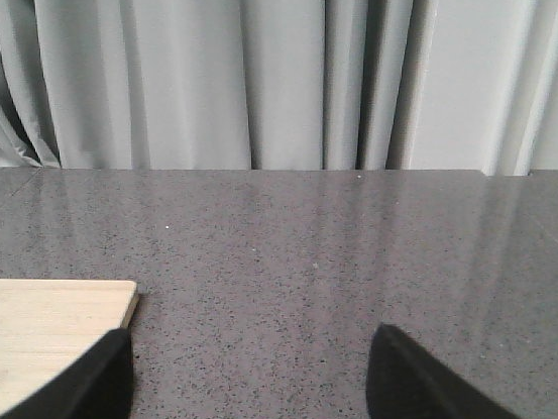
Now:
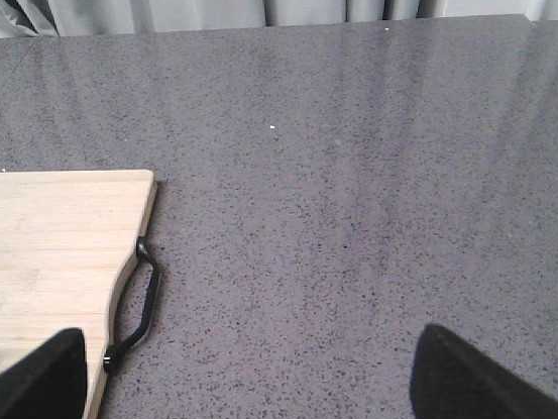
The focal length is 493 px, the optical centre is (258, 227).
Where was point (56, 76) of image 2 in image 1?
[53, 200]
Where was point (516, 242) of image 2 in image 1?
[489, 363]
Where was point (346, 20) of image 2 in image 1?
[323, 167]
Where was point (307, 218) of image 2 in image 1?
[284, 332]
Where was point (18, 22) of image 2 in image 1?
[25, 154]
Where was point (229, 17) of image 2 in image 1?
[219, 160]
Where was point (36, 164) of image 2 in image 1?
[22, 274]
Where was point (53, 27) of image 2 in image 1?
[57, 160]
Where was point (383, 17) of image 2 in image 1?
[356, 166]
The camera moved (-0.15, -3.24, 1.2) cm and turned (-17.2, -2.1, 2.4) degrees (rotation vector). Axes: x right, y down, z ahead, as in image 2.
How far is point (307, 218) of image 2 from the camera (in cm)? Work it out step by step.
Match in image 1: (284, 332)
Lens distortion: small
Corrected for the turn = (284, 332) rotated by (17.2, 2.1, -2.4) degrees = (303, 181)
Disparity in y = 181 - 218 = -37 px
Pixels from centre = 181 - 227 = -46 px
Depth = (focal length · move down - pixels from centre · move ahead) / disparity = (493 · (-3.24) - (-46) · 1.2) / (-37) = (-1597.32 - (-55.2)) / (-37) = -1542.12 / (-37) = 41.7 cm
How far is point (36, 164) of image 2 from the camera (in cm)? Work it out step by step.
Match in image 1: (22, 274)
Lens distortion: small
Corrected for the turn = (22, 274) rotated by (17.2, 2.1, -2.4) degrees = (40, 134)
Disparity in y = 134 - 164 = -30 px
Pixels from centre = 134 - 227 = -93 px
Depth = (focal length · move down - pixels from centre · move ahead) / disparity = (493 · (-3.24) - (-93) · 1.2) / (-30) = (-1597.32 - (-111.6)) / (-30) = -1485.72 / (-30) = 49.5 cm
